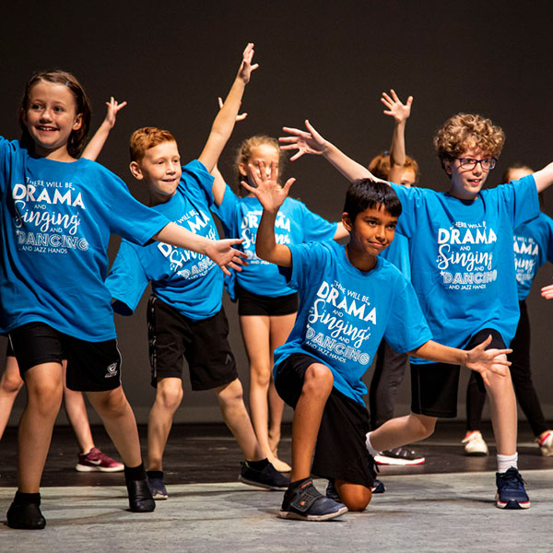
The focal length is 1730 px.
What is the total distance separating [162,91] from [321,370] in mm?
7134

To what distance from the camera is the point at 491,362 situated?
5.47 meters

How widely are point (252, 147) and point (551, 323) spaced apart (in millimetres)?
5626

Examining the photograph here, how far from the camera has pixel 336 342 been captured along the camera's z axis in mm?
5586

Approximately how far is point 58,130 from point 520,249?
4180mm

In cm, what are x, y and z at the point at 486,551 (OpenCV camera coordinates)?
(54, 71, 445)

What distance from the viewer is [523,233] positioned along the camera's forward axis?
29.3 feet

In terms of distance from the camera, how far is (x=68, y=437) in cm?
1054

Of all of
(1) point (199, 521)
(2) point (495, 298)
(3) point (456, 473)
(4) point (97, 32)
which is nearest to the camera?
(1) point (199, 521)

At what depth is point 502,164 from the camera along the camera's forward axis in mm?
13062

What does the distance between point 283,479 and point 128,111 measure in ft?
19.6

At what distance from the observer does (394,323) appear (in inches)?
227

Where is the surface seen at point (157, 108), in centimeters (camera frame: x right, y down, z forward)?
(-84, -119, 1226)

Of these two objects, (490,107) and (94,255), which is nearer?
(94,255)

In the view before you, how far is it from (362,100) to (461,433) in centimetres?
289

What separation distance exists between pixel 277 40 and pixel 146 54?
992 millimetres

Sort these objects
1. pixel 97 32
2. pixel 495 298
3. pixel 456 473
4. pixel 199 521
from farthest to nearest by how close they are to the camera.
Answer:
pixel 97 32
pixel 456 473
pixel 495 298
pixel 199 521

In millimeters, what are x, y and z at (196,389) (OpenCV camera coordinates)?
(-305, 432, 6633)

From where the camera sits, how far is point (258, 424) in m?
7.68

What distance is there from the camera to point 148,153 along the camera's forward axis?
273 inches

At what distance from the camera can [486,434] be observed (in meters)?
10.9

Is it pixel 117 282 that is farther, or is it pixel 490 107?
pixel 490 107
